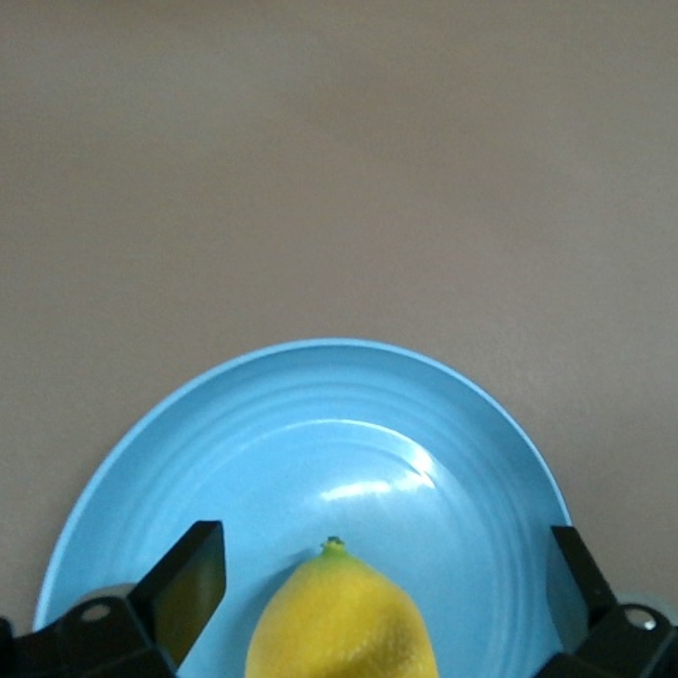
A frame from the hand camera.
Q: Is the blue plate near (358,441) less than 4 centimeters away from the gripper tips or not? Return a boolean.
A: False
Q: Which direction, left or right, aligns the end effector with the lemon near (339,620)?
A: Left.
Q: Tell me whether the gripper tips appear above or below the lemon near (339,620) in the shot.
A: Above.
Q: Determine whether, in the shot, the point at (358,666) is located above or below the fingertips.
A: Below.
